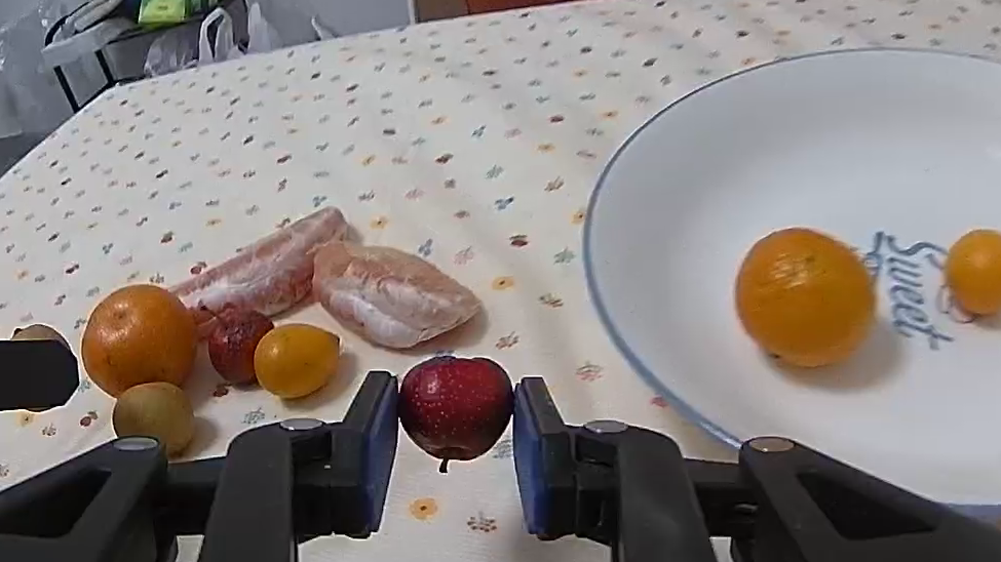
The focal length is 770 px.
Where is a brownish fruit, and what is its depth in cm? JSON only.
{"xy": [140, 330], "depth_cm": 24.1}
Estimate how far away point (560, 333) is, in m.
0.242
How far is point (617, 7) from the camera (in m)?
0.470
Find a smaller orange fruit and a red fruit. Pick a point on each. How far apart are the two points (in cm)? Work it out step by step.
Smaller orange fruit: at (984, 261), depth ≈ 18.3 cm
Red fruit: at (453, 400), depth ≈ 12.5 cm
Gap in the image plane ≈ 15.3 cm
Depth gap = 18.3 - 12.5 = 5.8 cm
Distance = √(gap in the image plane² + depth gap²) = √(15.3² + 5.8²) = 16.4 cm
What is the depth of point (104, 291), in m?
0.329
